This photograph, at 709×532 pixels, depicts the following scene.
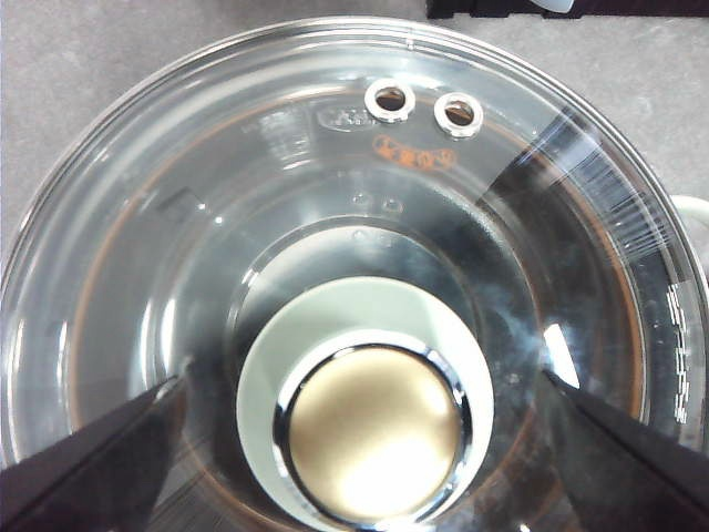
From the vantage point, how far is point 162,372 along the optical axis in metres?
0.23

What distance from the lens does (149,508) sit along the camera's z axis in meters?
0.10

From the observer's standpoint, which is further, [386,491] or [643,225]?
[643,225]

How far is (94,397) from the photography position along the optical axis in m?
0.19

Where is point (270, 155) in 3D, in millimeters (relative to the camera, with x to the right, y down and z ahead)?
(-38, -43, 196)

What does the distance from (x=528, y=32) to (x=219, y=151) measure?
23.3 centimetres

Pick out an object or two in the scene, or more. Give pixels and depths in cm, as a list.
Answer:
- knob [372, 433]: 11.1 cm
- lid [332, 222]: 26.7 cm

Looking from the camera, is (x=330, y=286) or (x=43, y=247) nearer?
(x=330, y=286)

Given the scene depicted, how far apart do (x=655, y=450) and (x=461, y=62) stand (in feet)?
0.42

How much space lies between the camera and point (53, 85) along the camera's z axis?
306 mm

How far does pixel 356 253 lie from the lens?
0.27 meters

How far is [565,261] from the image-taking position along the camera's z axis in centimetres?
21.5

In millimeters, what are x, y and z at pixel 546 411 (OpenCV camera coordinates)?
(41, 34, 116)

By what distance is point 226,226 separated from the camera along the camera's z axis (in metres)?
0.23

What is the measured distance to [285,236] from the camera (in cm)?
26.2

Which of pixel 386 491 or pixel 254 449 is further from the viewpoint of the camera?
pixel 254 449

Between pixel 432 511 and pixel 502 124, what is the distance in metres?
0.13

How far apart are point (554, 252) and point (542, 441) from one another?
0.306 feet
